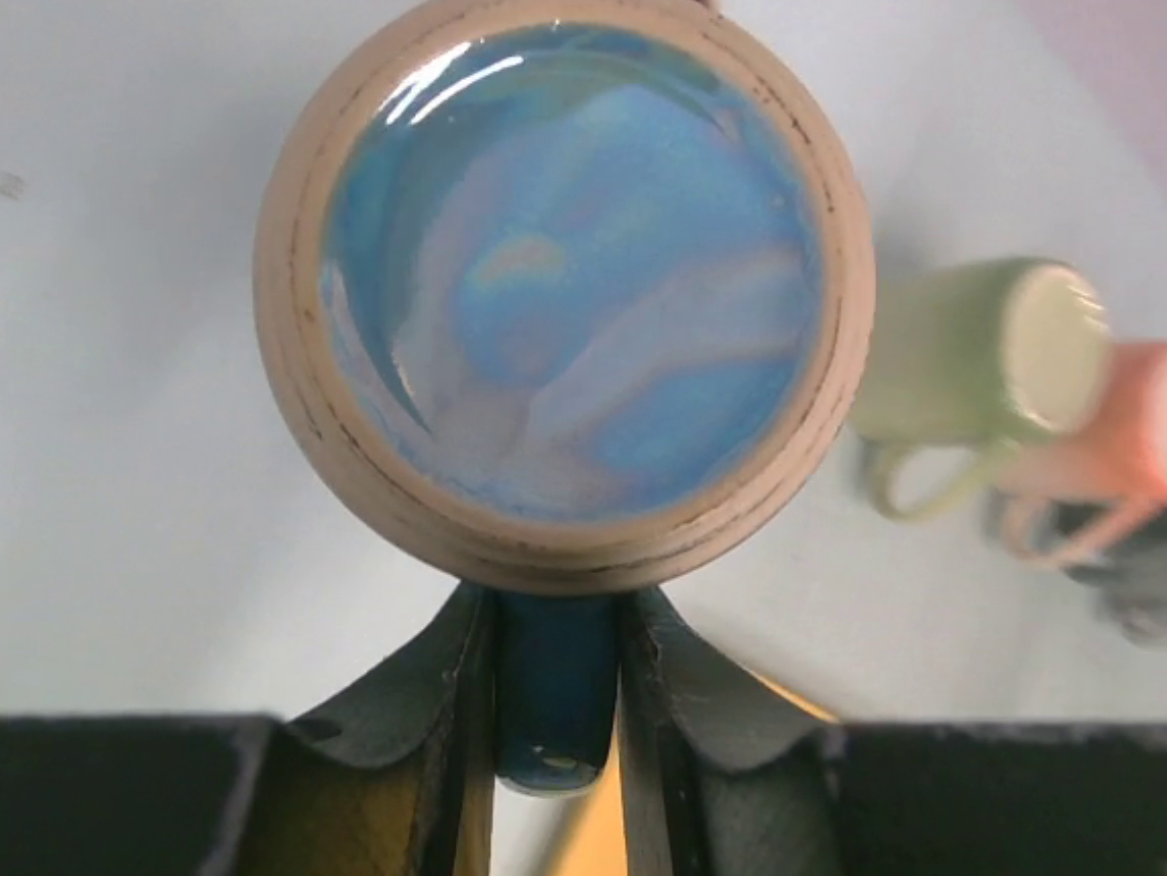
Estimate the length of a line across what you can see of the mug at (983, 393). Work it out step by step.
Physical size ≈ 9.0 cm
Edge pixels: (952, 270), (1002, 467)
Size in the image = √((1002 − 952)² + (467 − 270)²) = 203 px
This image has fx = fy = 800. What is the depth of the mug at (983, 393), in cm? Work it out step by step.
Depth = focal length × physical size ÷ size in the image = 800 × 9.0 ÷ 203 = 35.5 cm
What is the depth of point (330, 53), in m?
0.273
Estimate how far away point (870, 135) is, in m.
0.397
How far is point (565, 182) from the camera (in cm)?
9.9
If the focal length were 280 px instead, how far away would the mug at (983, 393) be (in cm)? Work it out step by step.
Depth = focal length × physical size ÷ size in the image = 280 × 9.0 ÷ 203 = 12.4 cm
